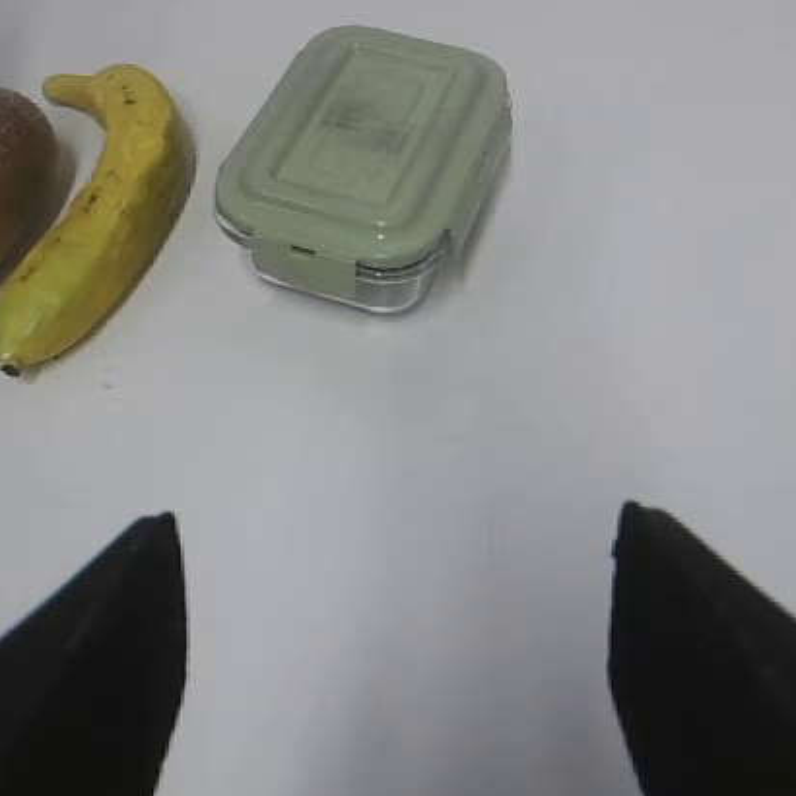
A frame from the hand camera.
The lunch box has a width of 0.111 metres.
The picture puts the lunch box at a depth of 0.406 metres.
